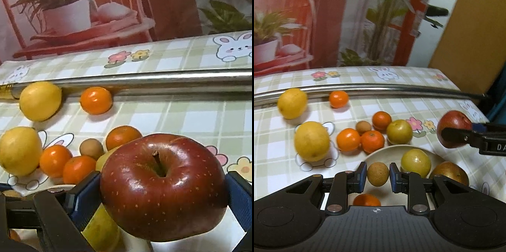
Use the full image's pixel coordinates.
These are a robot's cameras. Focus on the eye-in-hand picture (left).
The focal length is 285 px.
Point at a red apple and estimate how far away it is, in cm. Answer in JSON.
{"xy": [164, 186], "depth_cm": 11.5}
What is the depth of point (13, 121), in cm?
41.2
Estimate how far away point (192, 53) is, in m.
0.42
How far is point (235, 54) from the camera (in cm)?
38.5
